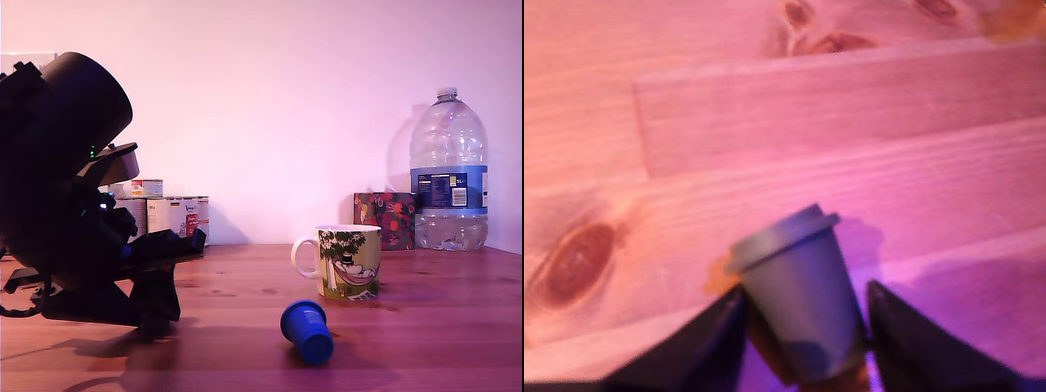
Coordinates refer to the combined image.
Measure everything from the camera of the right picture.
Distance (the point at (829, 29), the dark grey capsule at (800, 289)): 0.126m.
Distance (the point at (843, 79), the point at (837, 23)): 0.031m.
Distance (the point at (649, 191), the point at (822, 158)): 0.063m.
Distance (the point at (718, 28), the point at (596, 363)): 0.134m.
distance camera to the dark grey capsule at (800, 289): 0.112m.
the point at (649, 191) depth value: 0.148m.
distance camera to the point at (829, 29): 0.192m.
